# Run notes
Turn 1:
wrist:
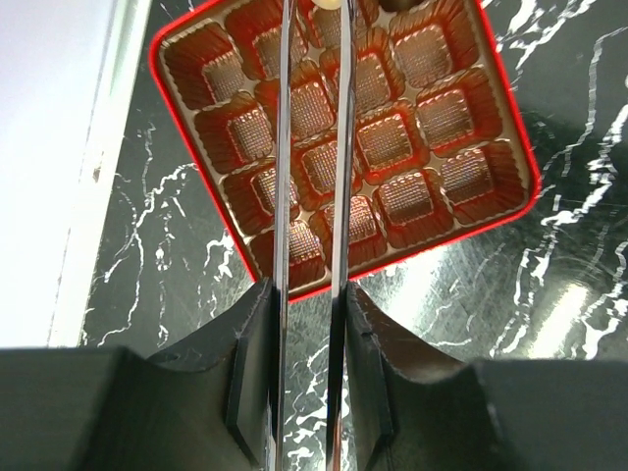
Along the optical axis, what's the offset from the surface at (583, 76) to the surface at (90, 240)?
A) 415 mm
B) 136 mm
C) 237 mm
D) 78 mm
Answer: D)
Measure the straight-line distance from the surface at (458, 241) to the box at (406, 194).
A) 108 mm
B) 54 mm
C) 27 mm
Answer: B)
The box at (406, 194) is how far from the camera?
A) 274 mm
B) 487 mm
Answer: A)
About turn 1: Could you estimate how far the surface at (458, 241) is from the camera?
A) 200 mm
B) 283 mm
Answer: B)
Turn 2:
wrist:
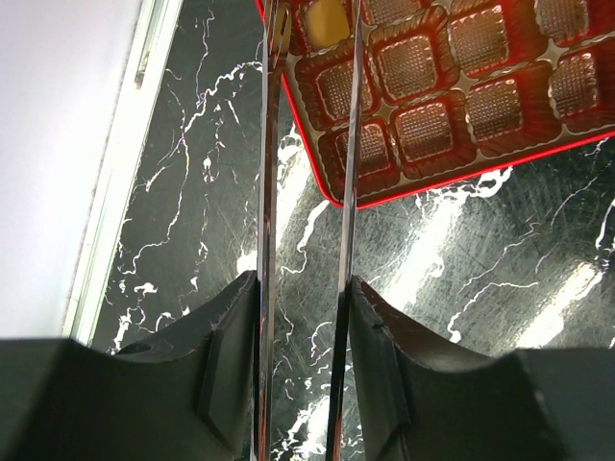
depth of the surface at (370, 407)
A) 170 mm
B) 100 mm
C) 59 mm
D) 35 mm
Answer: B)
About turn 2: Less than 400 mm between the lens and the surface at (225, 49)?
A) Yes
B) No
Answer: A)
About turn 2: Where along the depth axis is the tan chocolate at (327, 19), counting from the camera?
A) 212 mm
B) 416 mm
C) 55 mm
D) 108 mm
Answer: A)
